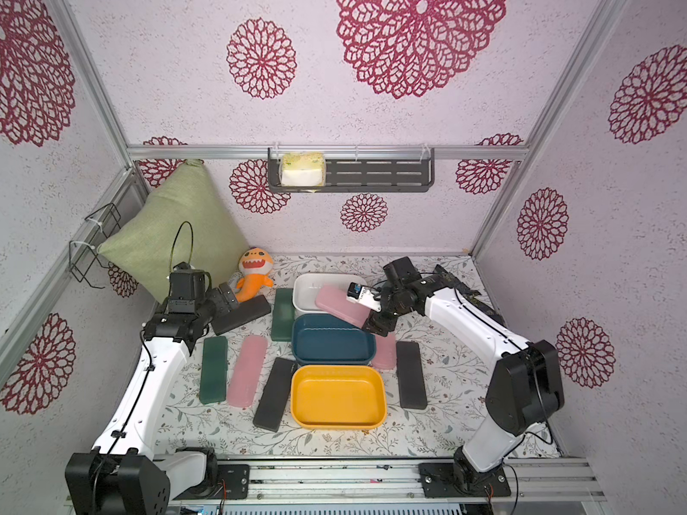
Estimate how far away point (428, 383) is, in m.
0.914
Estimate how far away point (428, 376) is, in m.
0.927
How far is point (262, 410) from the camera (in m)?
0.849
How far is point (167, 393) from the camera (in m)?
0.487
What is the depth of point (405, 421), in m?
0.850
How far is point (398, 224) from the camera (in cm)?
119.5
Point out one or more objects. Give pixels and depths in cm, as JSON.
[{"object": "green pencil case by white box", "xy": [284, 313], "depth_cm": 105.5}, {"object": "yellow storage box", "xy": [354, 395], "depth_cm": 87.8}]
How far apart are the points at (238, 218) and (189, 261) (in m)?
0.499
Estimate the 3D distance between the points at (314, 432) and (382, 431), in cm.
17.8
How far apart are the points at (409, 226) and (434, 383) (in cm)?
57.6
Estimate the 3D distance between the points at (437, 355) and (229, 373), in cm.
62.4
